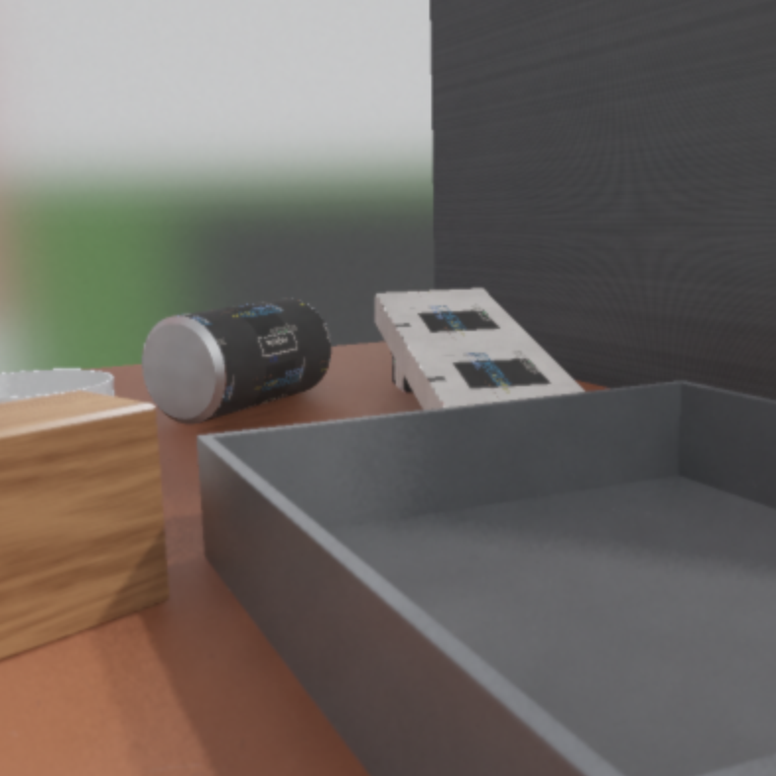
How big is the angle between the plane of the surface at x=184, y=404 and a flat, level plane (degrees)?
Around 90°.
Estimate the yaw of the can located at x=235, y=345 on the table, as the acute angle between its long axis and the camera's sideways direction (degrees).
Around 60°.
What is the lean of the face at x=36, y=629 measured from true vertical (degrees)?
Around 0°.
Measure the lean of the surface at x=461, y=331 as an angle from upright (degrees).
Around 79°.
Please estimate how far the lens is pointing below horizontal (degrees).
Around 10°.
